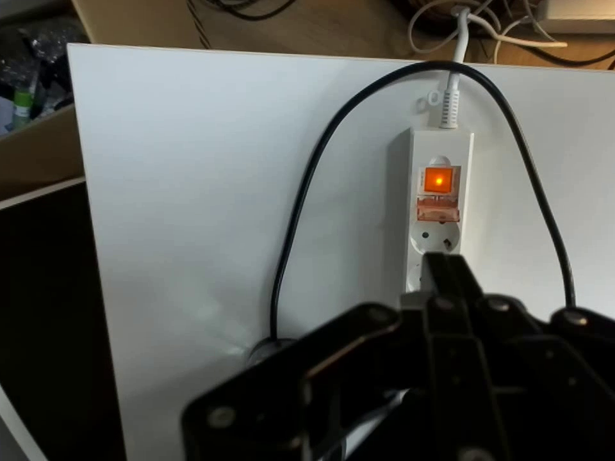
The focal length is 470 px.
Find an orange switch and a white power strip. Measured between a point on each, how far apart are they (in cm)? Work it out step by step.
Orange switch: at (437, 175), depth ≈ 37.7 cm
White power strip: at (439, 146), depth ≈ 36.6 cm
Offset across the image ≈ 2.1 cm
Depth offset = 37.7 - 36.6 = 1.1 cm
Straight-line distance = √(offset across the image² + depth offset²) = √(2.1² + 1.1²) = 2.4 cm
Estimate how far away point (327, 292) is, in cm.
46.2
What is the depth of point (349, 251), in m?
0.45
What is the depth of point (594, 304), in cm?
43.4
